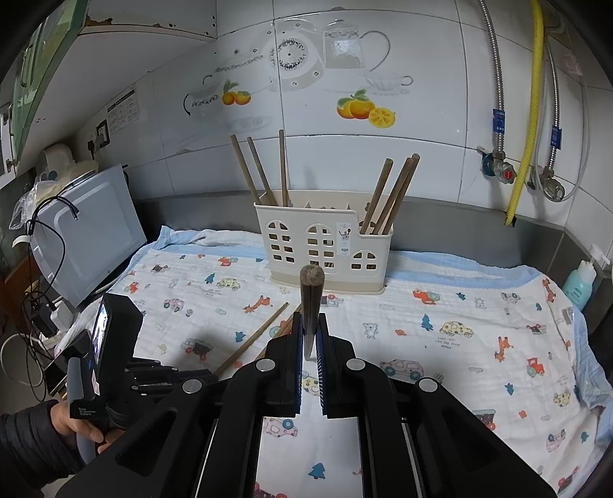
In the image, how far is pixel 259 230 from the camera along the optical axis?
498 millimetres

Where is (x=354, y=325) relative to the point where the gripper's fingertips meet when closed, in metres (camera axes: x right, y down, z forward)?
(0.066, 0.054, 0.185)

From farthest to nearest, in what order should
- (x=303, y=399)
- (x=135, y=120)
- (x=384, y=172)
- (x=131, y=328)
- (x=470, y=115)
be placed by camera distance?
(x=135, y=120)
(x=470, y=115)
(x=303, y=399)
(x=384, y=172)
(x=131, y=328)

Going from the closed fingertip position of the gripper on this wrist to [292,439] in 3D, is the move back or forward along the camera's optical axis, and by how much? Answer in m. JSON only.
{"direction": "forward", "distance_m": 0.064}

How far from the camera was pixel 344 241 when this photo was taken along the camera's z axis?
1.032 ft

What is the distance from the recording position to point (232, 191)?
49.1cm

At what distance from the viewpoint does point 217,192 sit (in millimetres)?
500

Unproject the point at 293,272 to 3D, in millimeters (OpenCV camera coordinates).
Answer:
(-20, 19, 379)

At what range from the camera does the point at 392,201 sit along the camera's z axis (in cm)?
23.6

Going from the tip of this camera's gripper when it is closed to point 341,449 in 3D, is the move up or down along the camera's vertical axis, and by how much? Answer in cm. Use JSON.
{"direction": "down", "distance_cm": 15.5}

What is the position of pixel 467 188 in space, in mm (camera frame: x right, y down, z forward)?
(302, -134, 350)

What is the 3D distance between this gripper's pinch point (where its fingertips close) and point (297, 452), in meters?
0.17

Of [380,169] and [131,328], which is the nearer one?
[131,328]

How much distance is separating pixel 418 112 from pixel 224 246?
1.563 ft

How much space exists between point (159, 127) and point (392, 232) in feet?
1.89

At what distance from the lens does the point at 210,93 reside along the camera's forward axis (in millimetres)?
367

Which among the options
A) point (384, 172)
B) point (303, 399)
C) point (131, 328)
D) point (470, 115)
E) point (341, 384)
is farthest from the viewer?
point (470, 115)

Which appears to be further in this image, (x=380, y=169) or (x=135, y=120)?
(x=135, y=120)

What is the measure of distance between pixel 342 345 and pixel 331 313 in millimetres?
241

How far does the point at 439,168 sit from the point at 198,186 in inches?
20.63

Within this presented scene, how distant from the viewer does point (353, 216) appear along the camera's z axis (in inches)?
11.36

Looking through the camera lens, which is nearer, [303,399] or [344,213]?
[303,399]

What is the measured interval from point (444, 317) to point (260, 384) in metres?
0.32

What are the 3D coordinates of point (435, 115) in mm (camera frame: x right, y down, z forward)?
(218, -244, 298)

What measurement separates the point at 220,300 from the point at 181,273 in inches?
5.69

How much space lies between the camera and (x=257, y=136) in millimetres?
408

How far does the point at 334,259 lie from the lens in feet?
1.11
